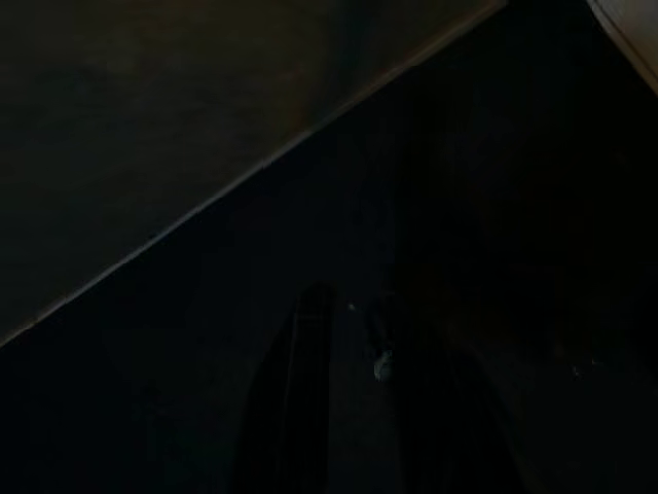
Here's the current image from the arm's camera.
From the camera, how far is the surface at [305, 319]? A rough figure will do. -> 9 centimeters
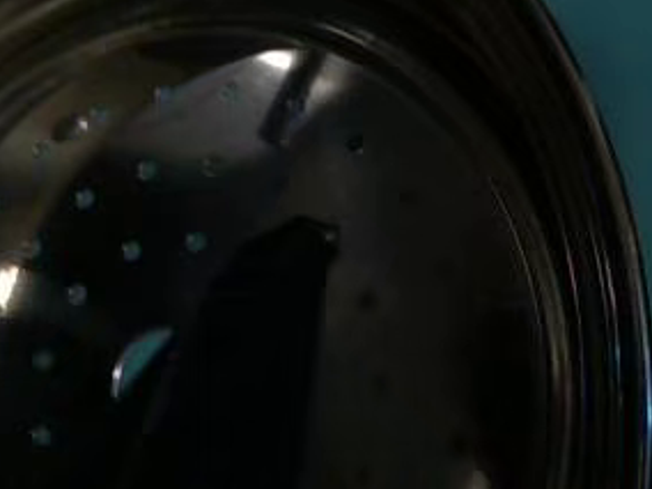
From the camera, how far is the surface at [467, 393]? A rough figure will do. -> 14 centimeters
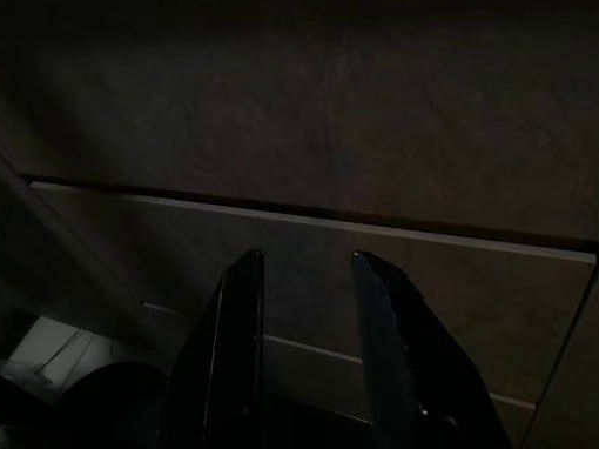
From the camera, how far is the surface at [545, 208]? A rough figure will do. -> 25 centimeters
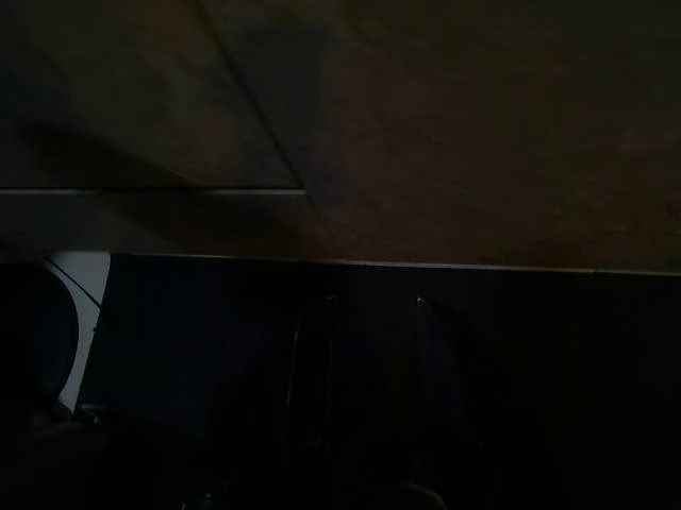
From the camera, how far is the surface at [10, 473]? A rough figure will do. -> 18 centimeters
